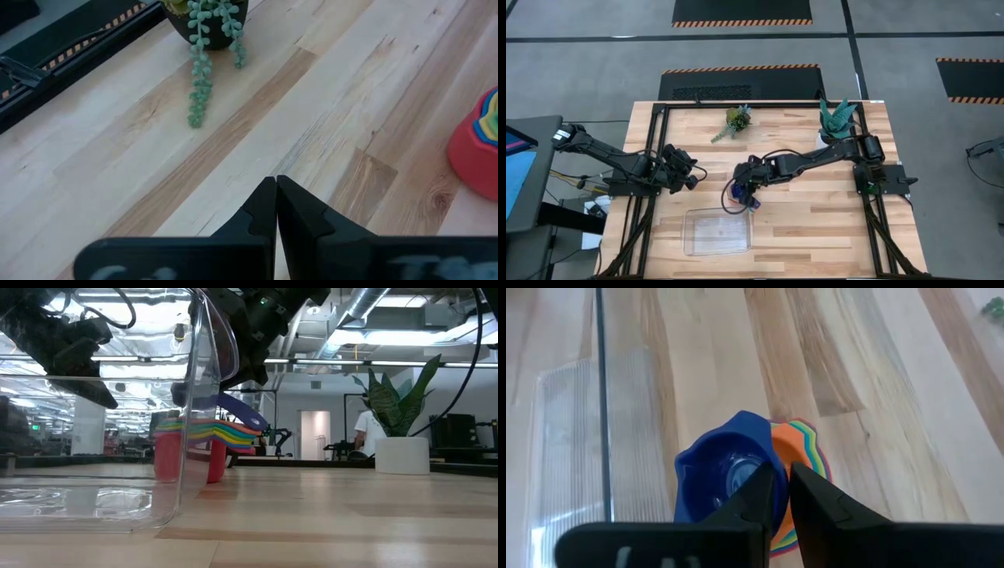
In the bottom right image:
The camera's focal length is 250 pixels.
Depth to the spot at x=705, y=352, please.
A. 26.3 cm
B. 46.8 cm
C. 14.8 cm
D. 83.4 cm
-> A. 26.3 cm
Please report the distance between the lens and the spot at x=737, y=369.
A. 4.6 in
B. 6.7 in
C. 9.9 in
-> C. 9.9 in
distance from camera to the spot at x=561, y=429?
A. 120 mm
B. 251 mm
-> B. 251 mm
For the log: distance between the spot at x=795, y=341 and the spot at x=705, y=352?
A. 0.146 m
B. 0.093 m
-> B. 0.093 m
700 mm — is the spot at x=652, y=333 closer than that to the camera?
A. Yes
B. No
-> A. Yes
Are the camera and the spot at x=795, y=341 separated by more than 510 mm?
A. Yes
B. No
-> B. No
